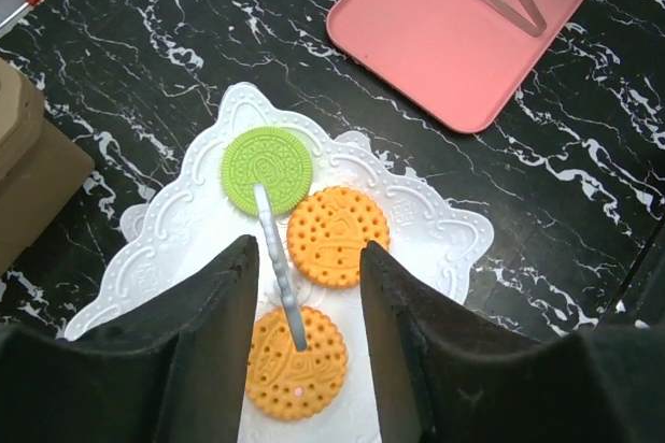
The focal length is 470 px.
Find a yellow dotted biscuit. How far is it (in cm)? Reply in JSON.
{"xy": [337, 222], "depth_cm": 21.7}
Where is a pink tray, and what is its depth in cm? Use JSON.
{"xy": [409, 24], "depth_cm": 53.8}
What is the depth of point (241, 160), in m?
0.223
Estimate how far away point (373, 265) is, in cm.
11.8
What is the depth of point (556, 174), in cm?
50.6
